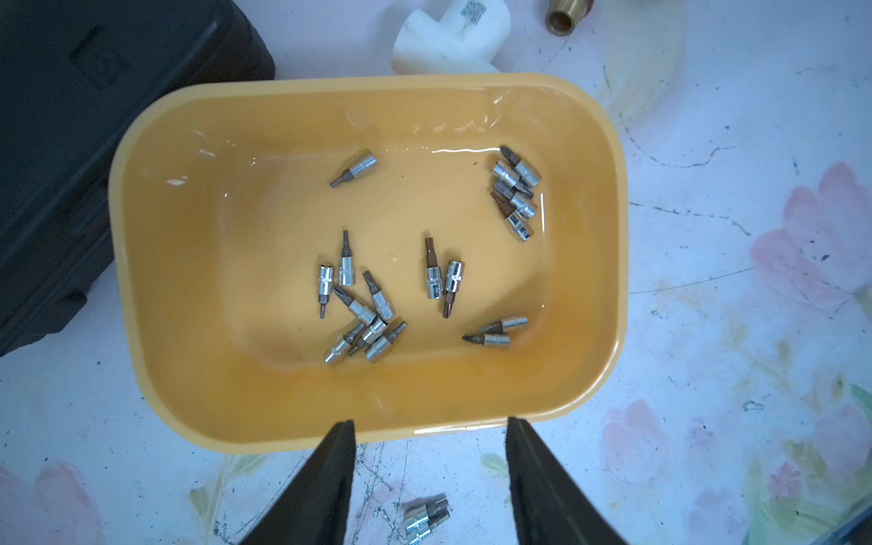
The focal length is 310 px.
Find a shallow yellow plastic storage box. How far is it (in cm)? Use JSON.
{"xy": [231, 218], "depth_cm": 19.7}
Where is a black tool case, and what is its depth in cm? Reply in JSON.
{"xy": [92, 57], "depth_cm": 13.3}
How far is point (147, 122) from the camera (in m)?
0.134
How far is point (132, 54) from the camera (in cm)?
13.4
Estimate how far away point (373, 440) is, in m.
0.154
